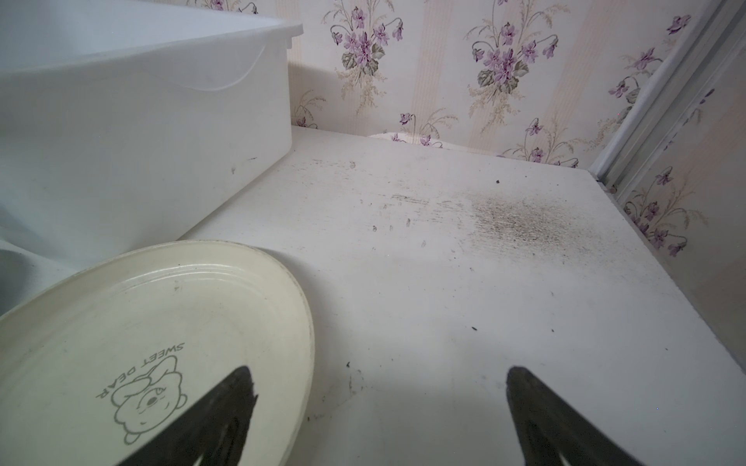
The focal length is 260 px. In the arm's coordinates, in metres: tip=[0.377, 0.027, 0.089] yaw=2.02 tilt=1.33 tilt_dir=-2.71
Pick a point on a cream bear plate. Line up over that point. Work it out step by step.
Cream bear plate: at (125, 342)
Going straight down, the gripper lands at: (368, 445)
Gap right in the picture ≈ -0.170 m
Gap up in the picture ≈ 0.051 m
Picture right, in the arm's axes = (cos(yaw), sin(yaw)) = (cos(2.02), sin(2.02)) = (-0.434, 0.901)
Picture up, in the arm's axes = (-sin(yaw), cos(yaw)) = (-0.901, -0.434)
Move = gap right × picture right + gap up × picture up = -0.170 × (-0.434, 0.901) + 0.051 × (-0.901, -0.434) = (0.028, -0.175) m
Target = tip + move = (0.377, 0.027) + (0.028, -0.175) = (0.405, -0.148) m
Length of the move = √(0.028² + (-0.175)²) = 0.177 m
Lined up before moving (within 0.02 m)? 0.177 ≥ 0.02, so no
